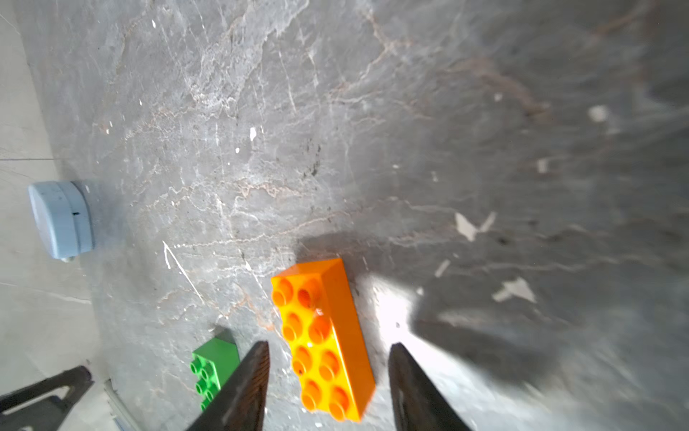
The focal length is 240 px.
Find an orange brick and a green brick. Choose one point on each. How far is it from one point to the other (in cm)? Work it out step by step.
Orange brick: pixel (312, 295), depth: about 9.9 cm
Green brick: pixel (214, 364), depth: about 17.0 cm
Gap in the image plane: about 10.1 cm
Depth gap = 17.0 - 9.9 = 7.1 cm
Distance = sqrt(gap in the image plane^2 + depth gap^2) = sqrt(10.1^2 + 7.1^2) = 12.3 cm
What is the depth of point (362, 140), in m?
0.099
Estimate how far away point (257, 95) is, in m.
0.124
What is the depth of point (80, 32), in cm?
22.4
